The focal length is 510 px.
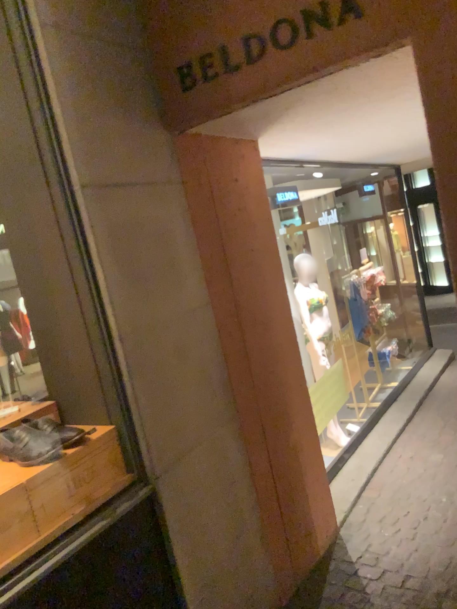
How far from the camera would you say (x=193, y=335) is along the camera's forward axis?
6.56ft

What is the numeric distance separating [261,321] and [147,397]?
86 cm

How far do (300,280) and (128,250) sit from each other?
9.79 feet

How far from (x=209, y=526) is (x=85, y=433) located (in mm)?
634

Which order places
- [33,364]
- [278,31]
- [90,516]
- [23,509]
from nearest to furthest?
[23,509] < [90,516] < [278,31] < [33,364]

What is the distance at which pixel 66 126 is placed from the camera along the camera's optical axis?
5.31 ft

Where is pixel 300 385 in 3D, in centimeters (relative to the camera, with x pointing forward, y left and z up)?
(263, -37, -45)

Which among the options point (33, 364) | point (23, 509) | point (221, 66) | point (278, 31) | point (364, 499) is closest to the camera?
point (23, 509)

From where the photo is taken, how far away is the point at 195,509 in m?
1.88

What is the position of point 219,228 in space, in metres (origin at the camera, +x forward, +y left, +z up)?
(2.23, 0.04, 0.30)

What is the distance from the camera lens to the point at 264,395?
2.38 m

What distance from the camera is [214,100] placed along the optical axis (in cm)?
190

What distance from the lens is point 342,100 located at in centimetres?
212

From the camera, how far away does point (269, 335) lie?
8.11 feet

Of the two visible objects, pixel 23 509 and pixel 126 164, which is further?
pixel 126 164

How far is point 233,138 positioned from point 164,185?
0.60m

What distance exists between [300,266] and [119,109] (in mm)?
2971

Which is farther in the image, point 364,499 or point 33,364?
point 364,499

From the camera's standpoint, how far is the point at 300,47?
1697mm

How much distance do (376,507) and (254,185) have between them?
1.98 metres

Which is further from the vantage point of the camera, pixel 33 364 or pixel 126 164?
pixel 33 364

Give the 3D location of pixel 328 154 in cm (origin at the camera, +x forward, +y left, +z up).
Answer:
(375, -74, 105)

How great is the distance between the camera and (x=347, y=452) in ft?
12.3
